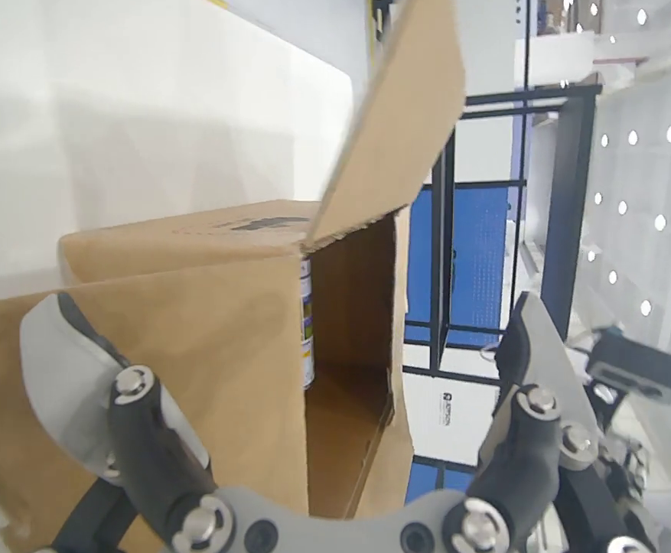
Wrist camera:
the spot at pixel <506, 81> depth from viewpoint (centimetres): 256
the spot at pixel <167, 302> z-depth (centimetres): 15
the spot at pixel <367, 59> to the spot at pixel <506, 81> straight line (centimetres): 101
distance from camera to the spot at pixel <344, 197> (centimetres): 16
